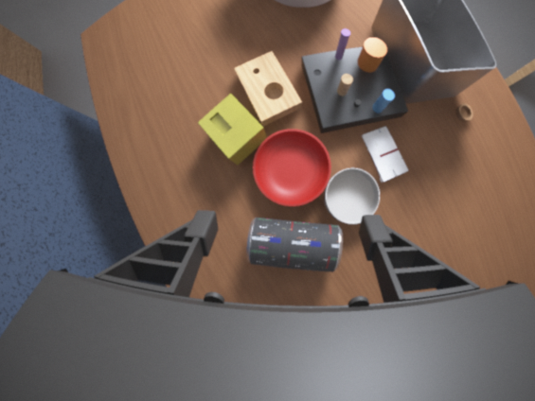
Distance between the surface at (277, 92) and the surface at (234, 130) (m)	0.111
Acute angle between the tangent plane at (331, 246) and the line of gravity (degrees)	77
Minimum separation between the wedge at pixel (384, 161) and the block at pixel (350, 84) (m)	0.010
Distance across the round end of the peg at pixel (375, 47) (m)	0.035
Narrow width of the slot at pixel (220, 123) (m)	0.016
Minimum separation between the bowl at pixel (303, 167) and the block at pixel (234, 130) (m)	0.005
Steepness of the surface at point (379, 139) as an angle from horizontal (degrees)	9
